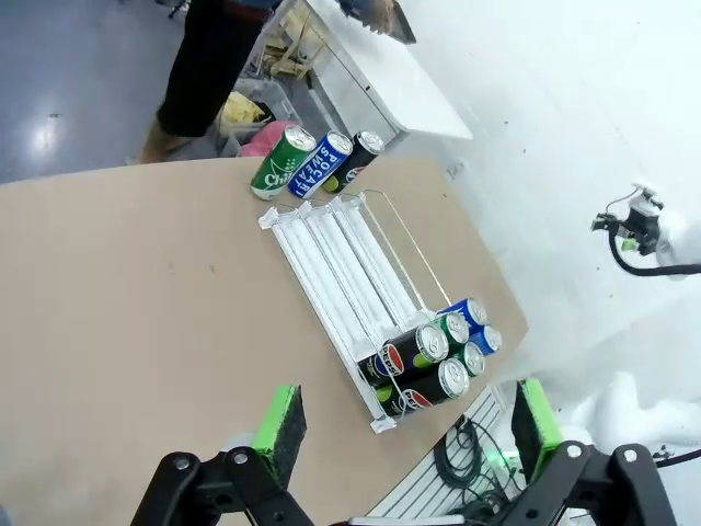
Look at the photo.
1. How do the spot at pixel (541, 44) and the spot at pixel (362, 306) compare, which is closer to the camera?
spot at pixel (362, 306)
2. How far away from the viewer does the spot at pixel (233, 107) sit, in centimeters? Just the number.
185
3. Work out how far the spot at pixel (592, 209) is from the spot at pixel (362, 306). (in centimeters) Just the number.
149
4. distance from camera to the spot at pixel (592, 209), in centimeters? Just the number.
160
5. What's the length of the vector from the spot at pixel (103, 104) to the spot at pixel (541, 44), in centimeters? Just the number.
216
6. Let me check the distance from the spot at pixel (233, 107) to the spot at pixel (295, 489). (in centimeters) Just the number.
185
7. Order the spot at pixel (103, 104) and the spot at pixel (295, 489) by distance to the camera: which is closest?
spot at pixel (295, 489)
